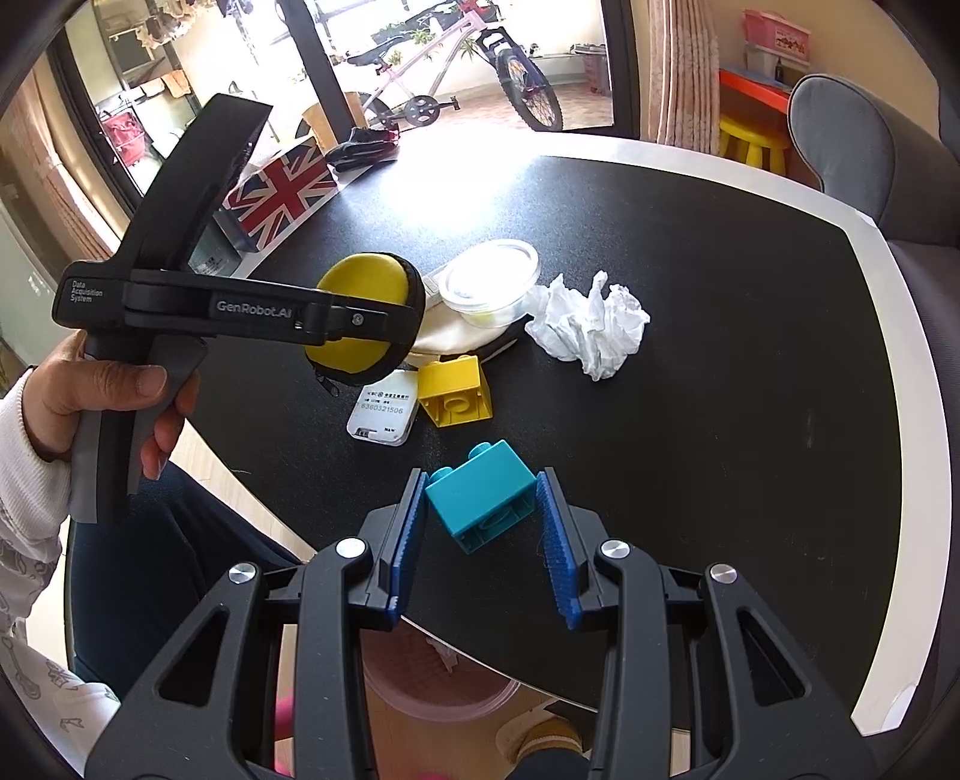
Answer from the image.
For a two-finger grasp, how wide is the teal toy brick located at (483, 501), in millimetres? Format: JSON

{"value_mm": 31}

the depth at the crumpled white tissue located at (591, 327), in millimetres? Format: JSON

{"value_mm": 165}

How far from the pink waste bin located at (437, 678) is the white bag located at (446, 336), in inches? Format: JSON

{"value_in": 20.2}

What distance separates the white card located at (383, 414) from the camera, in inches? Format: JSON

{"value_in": 8.0}

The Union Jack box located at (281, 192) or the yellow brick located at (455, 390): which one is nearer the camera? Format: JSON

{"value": "yellow brick"}

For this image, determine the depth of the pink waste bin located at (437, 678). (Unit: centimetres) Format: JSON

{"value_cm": 42.6}

